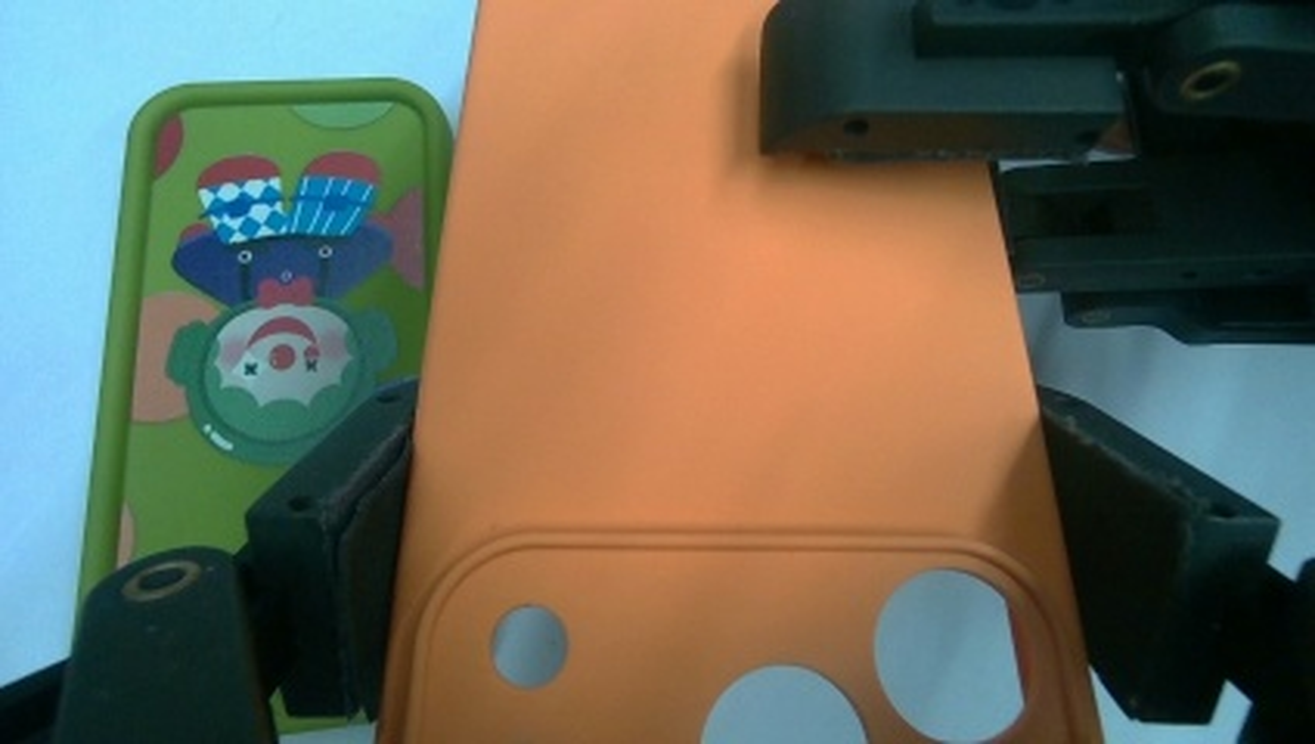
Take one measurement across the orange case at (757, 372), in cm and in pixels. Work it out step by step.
Physical size ≈ 6.7 cm
Edge pixels: (426, 372), (1028, 372)
Size in pixels = 1028 − 426 = 602 px
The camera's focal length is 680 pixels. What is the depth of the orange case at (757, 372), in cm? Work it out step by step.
Depth = focal length × physical size ÷ size in pixels = 680 × 6.7 ÷ 602 = 7.6 cm
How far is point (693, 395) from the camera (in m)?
0.073
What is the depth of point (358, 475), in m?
0.065
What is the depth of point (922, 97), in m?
0.068
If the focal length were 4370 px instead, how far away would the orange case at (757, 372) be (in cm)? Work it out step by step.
Depth = focal length × physical size ÷ size in pixels = 4370 × 6.7 ÷ 602 = 48.6 cm
